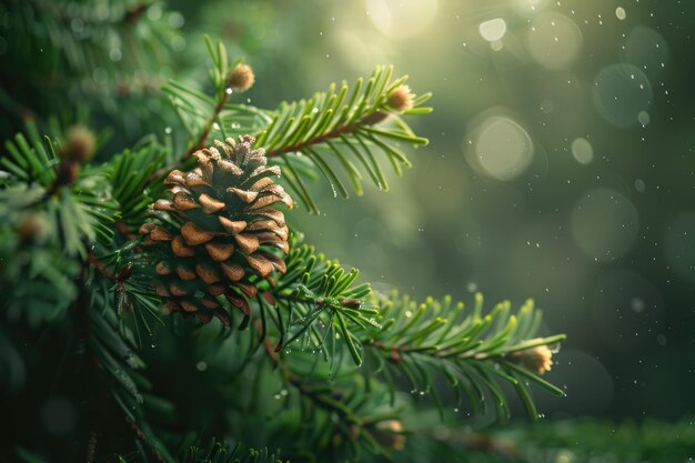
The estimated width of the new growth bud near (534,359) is 0.9 centimeters.
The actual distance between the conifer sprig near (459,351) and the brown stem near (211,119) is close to 9.8 centimeters.
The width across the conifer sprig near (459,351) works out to 3.5 centimeters.
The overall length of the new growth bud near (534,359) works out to 1.3 centimeters.
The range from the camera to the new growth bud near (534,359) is 28.1 centimeters.
